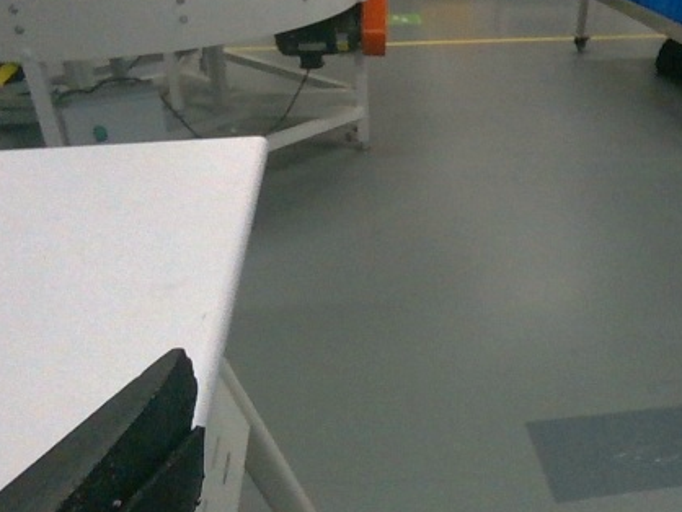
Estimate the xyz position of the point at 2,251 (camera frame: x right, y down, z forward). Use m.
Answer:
(-0.309, -0.005, 0.645)

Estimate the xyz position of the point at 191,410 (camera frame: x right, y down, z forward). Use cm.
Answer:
(-2.2, 2.3, 10.4)

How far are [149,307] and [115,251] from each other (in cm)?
10.4

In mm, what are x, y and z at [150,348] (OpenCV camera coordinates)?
(-138, 68, 509)

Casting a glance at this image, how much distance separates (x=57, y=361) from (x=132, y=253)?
0.14 metres

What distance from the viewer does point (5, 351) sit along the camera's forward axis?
521 mm

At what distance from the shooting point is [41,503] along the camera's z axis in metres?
0.08

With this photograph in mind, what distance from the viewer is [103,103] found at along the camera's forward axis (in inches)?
71.99

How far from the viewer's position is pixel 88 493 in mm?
80

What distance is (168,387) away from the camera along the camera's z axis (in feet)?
0.32

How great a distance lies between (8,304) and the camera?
1.882 feet

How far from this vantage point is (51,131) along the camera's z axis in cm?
179.0

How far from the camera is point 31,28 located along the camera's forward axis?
1653 millimetres

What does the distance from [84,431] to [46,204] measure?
693mm

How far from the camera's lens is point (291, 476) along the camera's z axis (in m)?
1.08
